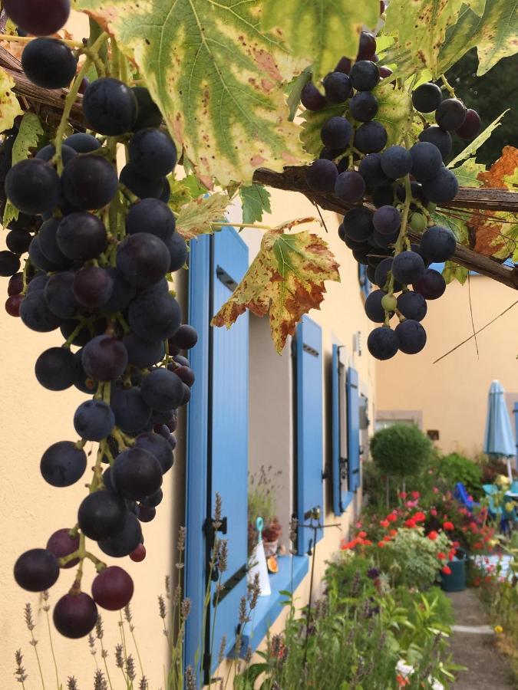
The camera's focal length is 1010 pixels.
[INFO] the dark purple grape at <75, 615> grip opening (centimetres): 1.6
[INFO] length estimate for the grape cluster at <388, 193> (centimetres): 16.1
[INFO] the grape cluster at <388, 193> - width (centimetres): 7.2
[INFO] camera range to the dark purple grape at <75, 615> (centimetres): 37.1
